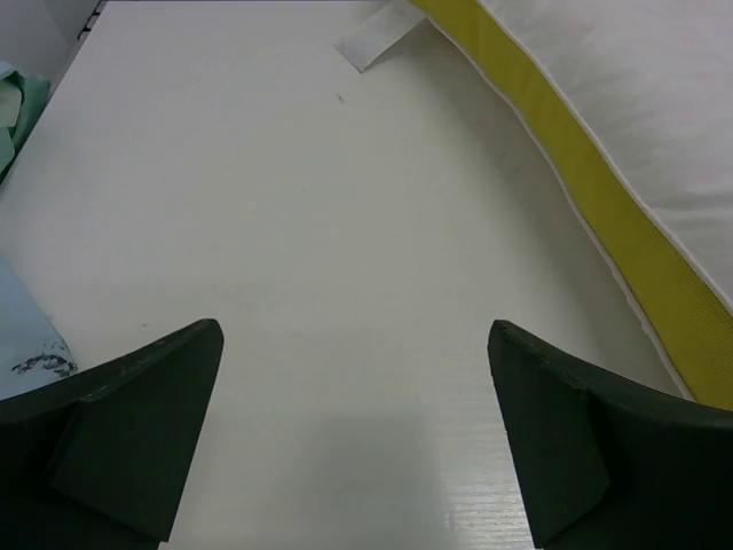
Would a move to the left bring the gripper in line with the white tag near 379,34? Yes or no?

no

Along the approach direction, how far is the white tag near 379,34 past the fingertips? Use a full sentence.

Along the gripper's pointing direction, the white tag near 379,34 lies ahead of the fingertips by 13.0 inches.

